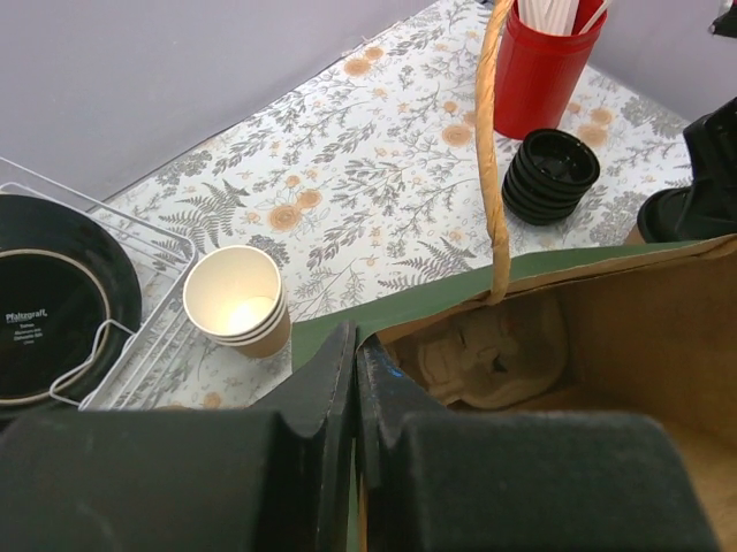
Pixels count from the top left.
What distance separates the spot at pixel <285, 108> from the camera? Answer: 26 inches.
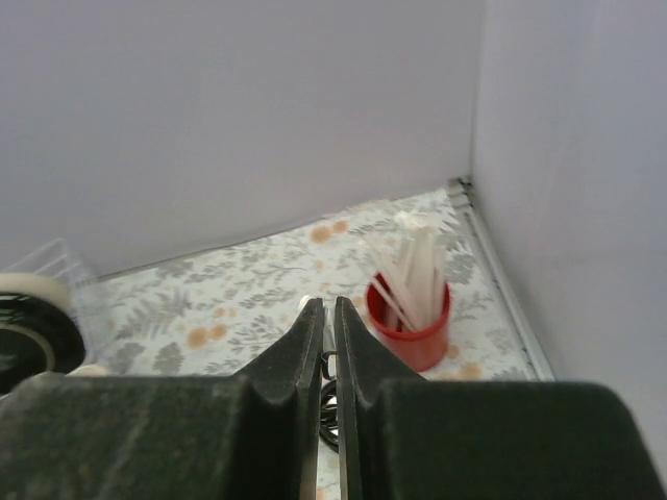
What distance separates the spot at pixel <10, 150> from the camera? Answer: 24 inches.
